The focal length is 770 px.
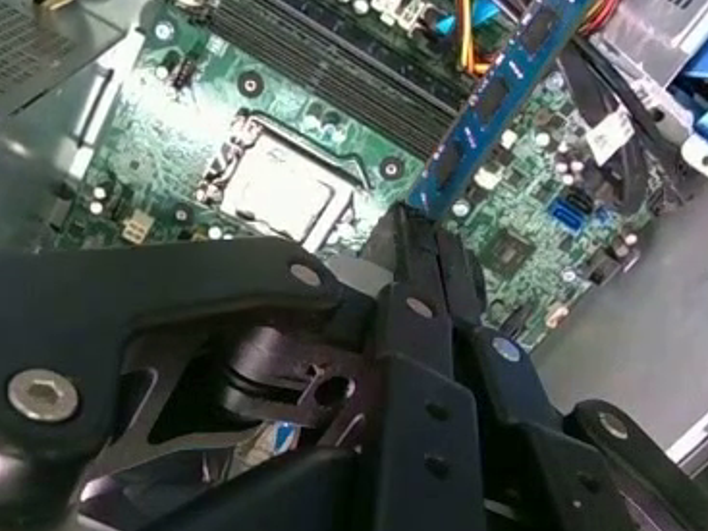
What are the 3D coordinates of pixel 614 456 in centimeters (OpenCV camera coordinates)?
(3.9, 2.9, 11.2)

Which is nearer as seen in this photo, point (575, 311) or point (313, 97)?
point (313, 97)

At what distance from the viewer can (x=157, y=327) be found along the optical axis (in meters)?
0.089

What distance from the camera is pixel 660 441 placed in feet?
0.956

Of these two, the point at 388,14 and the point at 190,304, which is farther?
the point at 388,14

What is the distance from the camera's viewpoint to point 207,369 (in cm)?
10.7

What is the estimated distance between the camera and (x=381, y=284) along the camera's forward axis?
13.8 cm

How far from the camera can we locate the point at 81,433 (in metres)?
0.068

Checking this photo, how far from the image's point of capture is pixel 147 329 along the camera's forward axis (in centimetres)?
8.7

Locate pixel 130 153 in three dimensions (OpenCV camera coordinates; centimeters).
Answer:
(-10.7, -5.3, 36.9)

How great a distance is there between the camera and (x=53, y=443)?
0.217 feet

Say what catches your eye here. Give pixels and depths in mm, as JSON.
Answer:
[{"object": "motherboard", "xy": [180, 120], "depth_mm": 360}]

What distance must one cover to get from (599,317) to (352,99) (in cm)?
15.9

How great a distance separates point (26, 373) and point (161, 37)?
0.296 meters

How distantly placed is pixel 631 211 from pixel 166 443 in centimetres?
26.3

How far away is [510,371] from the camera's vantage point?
4.89 inches

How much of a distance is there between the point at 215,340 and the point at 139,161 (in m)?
0.286

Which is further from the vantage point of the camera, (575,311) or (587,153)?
(575,311)
